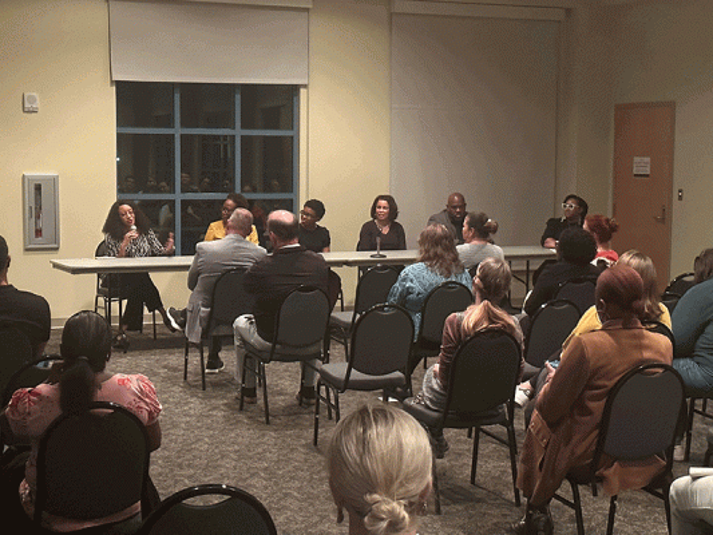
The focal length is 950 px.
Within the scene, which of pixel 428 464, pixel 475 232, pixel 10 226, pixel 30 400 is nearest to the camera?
pixel 428 464

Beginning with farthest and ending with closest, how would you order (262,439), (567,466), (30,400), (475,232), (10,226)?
(10,226), (475,232), (262,439), (567,466), (30,400)

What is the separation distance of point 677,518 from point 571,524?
961 millimetres

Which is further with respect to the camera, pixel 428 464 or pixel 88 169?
pixel 88 169

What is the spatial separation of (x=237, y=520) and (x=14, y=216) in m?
6.96

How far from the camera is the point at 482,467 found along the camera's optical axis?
16.2 ft

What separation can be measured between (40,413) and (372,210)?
6.65m

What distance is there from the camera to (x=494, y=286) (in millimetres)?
4249

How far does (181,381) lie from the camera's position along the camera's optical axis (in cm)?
669

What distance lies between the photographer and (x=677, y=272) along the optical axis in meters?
9.96

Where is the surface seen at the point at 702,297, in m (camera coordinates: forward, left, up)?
(4.72, -1.72, -0.15)

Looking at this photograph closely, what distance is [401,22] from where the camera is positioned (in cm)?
994

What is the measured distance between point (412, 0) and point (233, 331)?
4.96 m

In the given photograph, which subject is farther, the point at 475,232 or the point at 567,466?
the point at 475,232

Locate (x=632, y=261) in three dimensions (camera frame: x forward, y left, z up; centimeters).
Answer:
(455, -132, 3)

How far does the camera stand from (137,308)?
8.34 meters

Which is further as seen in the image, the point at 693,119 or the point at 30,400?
the point at 693,119

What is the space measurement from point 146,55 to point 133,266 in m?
2.46

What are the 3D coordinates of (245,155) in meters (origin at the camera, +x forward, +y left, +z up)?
(9.68, 1.13, 1.14)

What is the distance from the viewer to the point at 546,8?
34.8ft

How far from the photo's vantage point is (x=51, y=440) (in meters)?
2.81

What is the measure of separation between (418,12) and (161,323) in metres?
4.15

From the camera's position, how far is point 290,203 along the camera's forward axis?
9861mm
